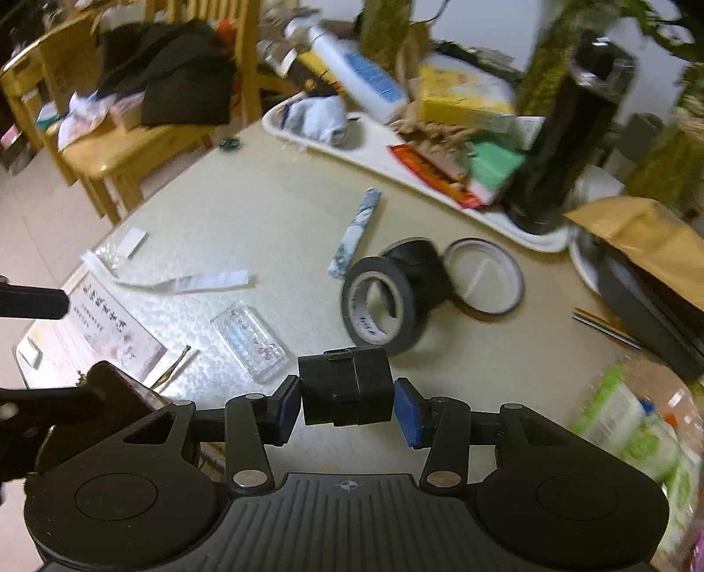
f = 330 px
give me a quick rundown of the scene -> The gripper is holding a small black object over a cluttered light-colored table. Rolls of tape, a clear plastic case and some paper lie on the table, with a white tray full of odds and ends at the back. There's a wooden chair with dark fabric on it off to the left.
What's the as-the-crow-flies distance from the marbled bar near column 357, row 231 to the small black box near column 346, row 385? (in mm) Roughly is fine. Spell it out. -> One hundred ninety-three millimetres.
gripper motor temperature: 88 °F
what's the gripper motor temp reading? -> The gripper motor is reading 88 °F.
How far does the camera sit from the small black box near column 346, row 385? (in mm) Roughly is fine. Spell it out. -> One hundred forty-seven millimetres.
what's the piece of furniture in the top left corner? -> A wooden chair
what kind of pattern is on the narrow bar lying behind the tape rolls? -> Mottled blue and white, like marble
